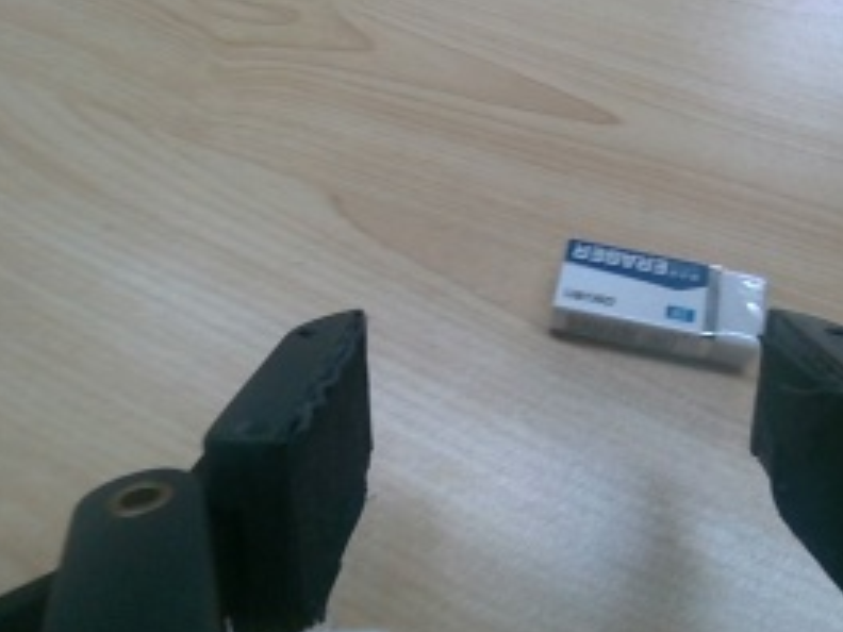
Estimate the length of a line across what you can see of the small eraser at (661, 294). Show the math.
Real span ≈ 1.9 cm
Edge pixels: (651, 348), (669, 257)
Span in pixels = √((669 - 651)² + (348 - 257)²) = 93 px
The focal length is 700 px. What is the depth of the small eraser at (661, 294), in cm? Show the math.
Distance = focal length × real span / span in pixels = 700 × 1.9 / 93 = 14.3 cm
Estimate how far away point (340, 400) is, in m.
0.081
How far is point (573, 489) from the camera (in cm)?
13.6
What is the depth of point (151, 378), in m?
0.148
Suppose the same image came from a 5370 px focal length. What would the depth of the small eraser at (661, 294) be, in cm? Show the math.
Distance = focal length × real span / span in pixels = 5370 × 1.9 / 93 = 109.7 cm
